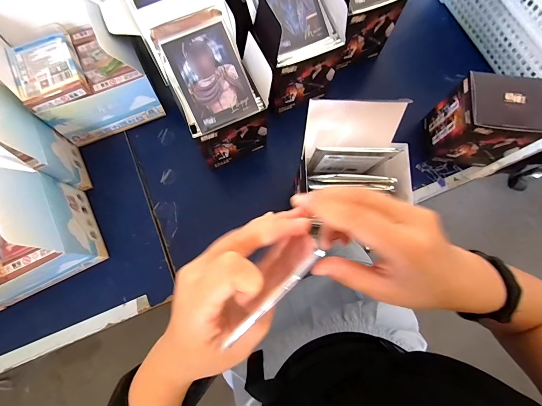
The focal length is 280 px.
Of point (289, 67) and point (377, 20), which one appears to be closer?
point (289, 67)

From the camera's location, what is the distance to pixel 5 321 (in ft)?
1.17

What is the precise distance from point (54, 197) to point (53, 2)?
235 mm

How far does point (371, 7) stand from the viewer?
358 mm

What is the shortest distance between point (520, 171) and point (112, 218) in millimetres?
1508

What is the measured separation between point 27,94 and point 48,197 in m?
0.12

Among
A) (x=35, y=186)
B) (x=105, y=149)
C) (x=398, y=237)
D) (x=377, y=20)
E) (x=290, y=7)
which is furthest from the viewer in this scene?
(x=105, y=149)

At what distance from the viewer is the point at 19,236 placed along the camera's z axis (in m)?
0.26

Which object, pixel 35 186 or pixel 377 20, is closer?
pixel 35 186

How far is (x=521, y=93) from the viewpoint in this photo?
32.1 cm

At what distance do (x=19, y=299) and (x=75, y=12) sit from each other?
0.36 m

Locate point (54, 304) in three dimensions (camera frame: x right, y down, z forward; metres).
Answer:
(-0.283, 0.133, 0.360)

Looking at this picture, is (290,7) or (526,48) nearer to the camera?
(290,7)

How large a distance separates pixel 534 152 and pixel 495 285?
0.33 metres

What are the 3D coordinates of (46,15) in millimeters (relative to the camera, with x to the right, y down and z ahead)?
(-274, -228, 339)

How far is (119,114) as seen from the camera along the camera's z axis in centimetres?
38.2

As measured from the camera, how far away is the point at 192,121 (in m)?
0.31

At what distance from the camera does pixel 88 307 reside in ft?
1.18

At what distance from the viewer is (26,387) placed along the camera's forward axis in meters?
0.96

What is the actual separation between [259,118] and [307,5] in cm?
14.6

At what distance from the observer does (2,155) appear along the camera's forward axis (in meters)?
0.28

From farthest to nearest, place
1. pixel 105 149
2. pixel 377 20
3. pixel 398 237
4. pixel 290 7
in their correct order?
pixel 105 149 > pixel 377 20 > pixel 290 7 > pixel 398 237

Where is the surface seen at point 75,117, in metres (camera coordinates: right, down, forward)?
(-0.249, -0.109, 0.354)
